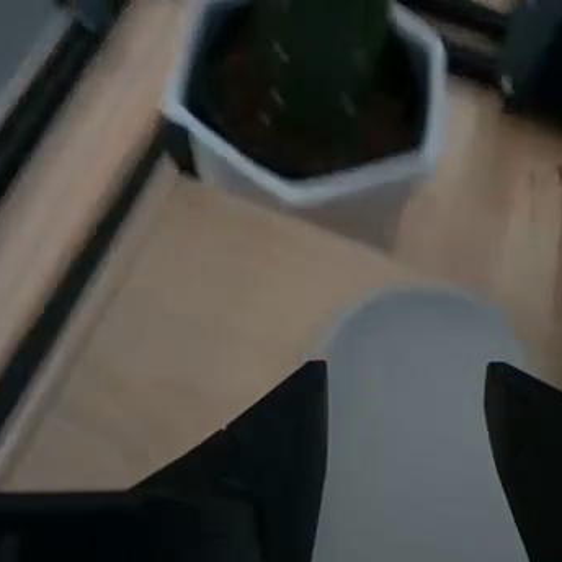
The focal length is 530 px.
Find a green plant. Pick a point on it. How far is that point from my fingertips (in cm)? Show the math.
Where the fingertips would meet: at (410, 391), depth ≈ 11.0 cm
Green plant: at (319, 35), depth ≈ 20.4 cm
Forward = object depth - fingertip depth = 20.4 - 11.0 = 9.4 cm
Right of the fingertips ≈ -2.6 cm
Down from the fingertips ≈ -12.1 cm
Distance = √(forward² + right² + down²) = √(9.4² + (-2.6)² + (-12.1)²) = 15.5 cm
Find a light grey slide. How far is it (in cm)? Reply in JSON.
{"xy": [417, 530], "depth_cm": 11.7}
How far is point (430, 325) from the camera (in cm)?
14.0
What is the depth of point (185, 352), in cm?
19.1
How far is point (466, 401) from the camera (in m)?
0.133
